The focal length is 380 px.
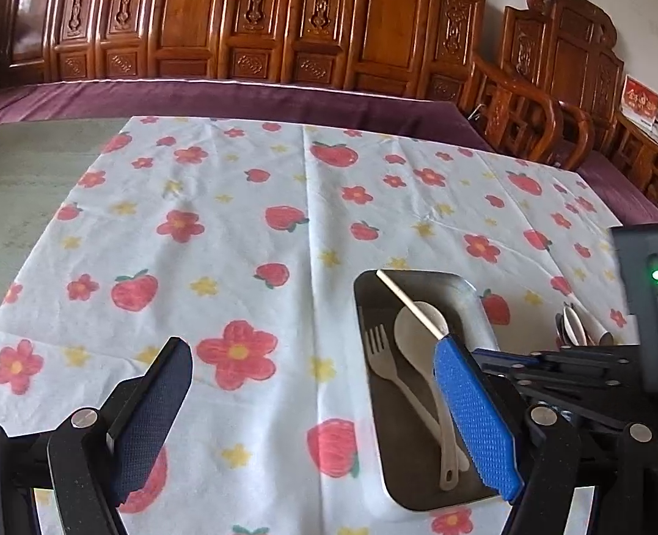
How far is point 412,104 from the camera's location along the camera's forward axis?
1158mm

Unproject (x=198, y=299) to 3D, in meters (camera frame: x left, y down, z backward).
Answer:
(0.124, 0.032, -0.345)

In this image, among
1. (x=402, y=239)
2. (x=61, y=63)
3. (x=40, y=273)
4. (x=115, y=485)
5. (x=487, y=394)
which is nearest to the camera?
(x=115, y=485)

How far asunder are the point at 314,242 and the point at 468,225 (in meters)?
0.23

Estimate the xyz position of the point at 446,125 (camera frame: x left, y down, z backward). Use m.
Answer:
(-0.368, -0.432, -1.062)

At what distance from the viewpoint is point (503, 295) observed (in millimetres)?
417

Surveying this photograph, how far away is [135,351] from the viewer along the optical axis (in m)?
0.29

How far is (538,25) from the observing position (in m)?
1.08

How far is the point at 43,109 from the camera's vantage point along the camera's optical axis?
83.4 centimetres

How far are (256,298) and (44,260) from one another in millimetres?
253

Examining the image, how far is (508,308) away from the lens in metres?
0.40

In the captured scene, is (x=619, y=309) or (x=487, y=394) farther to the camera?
(x=619, y=309)

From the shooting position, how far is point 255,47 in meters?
1.09

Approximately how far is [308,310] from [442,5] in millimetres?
1257

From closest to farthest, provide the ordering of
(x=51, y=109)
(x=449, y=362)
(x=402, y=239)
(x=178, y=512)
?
1. (x=449, y=362)
2. (x=178, y=512)
3. (x=402, y=239)
4. (x=51, y=109)

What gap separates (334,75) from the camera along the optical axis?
1172mm

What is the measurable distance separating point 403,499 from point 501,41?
1.49 meters

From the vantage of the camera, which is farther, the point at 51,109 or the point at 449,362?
the point at 51,109

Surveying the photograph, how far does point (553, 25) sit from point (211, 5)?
1310 mm

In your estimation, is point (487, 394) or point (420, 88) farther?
point (420, 88)

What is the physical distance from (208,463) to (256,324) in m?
0.14

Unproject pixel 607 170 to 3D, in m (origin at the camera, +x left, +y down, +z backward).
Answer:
(-1.090, -0.351, -1.130)

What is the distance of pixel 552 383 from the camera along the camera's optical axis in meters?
0.17
